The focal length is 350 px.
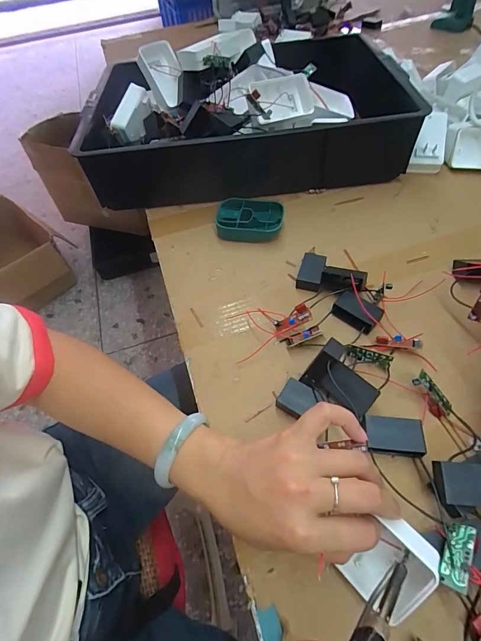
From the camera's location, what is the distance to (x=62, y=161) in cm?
124.2

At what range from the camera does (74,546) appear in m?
0.318

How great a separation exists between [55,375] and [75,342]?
0.130ft

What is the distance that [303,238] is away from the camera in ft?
1.571

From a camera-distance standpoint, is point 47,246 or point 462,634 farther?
point 47,246

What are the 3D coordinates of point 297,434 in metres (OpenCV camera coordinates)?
(0.040, 0.081, 0.251)

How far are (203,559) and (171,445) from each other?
0.787m

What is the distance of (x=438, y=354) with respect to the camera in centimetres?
36.8

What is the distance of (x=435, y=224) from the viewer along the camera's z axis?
478mm

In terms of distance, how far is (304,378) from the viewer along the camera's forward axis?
34.7 cm

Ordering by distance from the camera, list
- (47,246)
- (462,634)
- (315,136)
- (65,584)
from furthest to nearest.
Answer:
(47,246) → (315,136) → (65,584) → (462,634)

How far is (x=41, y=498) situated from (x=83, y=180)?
1.300 metres

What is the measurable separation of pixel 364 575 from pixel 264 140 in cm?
46.8

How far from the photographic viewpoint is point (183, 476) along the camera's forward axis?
0.269 m

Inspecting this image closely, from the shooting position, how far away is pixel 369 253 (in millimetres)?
457

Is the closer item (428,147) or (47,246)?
(428,147)

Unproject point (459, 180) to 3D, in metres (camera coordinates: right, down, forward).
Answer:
(0.340, -0.218, 0.534)

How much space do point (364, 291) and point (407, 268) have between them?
0.274 feet

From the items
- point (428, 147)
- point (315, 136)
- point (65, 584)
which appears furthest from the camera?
point (428, 147)

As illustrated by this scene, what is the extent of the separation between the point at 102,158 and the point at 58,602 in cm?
47.9

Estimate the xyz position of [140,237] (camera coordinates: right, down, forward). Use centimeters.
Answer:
(-42.7, -35.5, 145.7)

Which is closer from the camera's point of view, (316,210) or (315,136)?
(315,136)

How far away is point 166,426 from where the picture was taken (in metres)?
0.301
